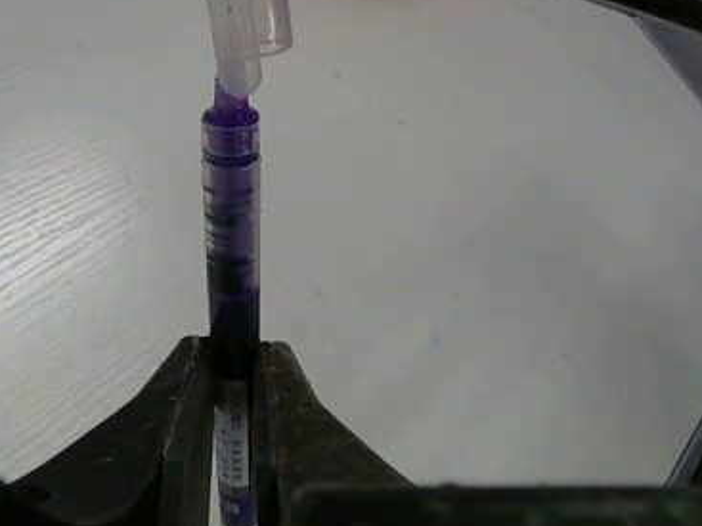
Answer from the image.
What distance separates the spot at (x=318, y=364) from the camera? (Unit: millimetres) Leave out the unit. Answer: 327
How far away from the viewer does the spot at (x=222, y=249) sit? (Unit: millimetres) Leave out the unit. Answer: 130
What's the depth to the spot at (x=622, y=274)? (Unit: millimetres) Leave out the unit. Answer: 467
